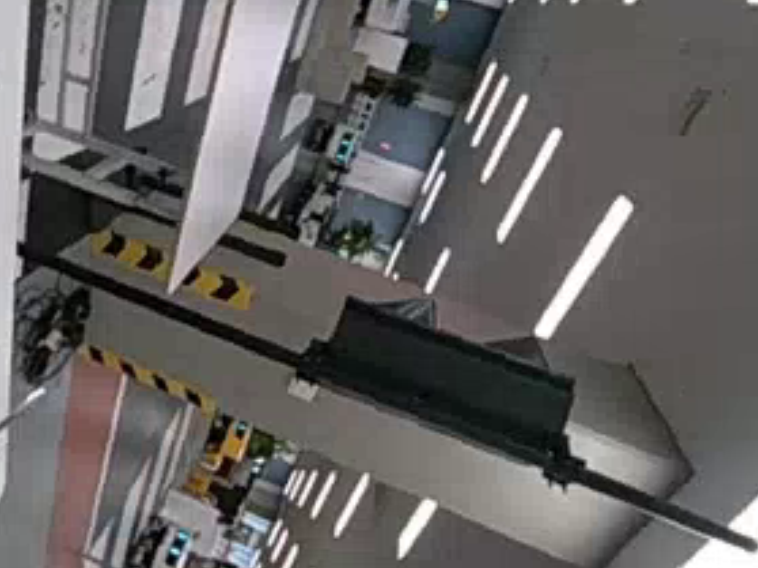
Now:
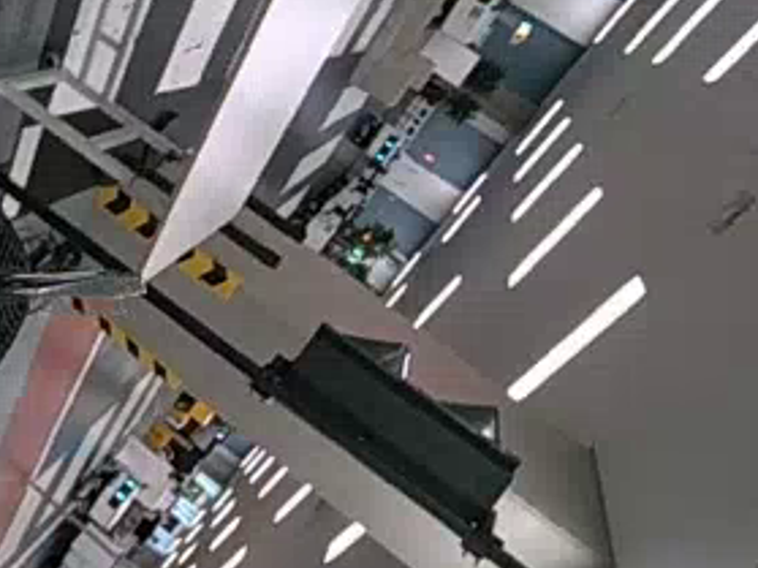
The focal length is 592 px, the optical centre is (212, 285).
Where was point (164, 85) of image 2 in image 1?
[130, 122]
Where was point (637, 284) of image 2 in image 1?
[623, 202]
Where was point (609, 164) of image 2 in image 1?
[560, 103]
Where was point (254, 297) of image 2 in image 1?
[271, 300]
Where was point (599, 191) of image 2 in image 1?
[558, 131]
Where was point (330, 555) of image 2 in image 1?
[402, 549]
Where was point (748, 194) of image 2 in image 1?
[702, 90]
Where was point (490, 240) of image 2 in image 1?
[466, 207]
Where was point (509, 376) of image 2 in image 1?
[530, 321]
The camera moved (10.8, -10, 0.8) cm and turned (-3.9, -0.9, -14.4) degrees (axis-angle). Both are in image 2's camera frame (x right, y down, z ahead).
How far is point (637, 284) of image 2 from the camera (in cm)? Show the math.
Match in image 1: (623, 202)
Lens distortion: small
Without the rotation = (623, 202) rotated by (3.9, 0.9, 14.4) degrees = (652, 268)
Disparity in y = 268 - 284 = -16 px
Pixels from centre = 268 - 285 = -17 px
Depth = (focal length * move down - pixels from centre * move ahead) / disparity = (592 * (-10) - (-17) * 0.8) / (-16) = (-5920 - (-13.6)) / (-16) = -5906.4 / (-16) = 369.1 cm
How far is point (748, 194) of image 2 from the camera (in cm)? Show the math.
Match in image 1: (702, 90)
Lens distortion: small
Without the rotation = (702, 90) rotated by (3.9, 0.9, 14.4) degrees = (766, 177)
Disparity in x = 766 - 748 = 18 px
Pixels from centre = 766 - 212 = 554 px
Depth = (focal length * move right - pixels from centre * move ahead) / disparity = (592 * 10.8 - 554 * 0.8) / 18 = (6393.6 - 443.2) / 18 = 5950.4 / 18 = 330.6 cm
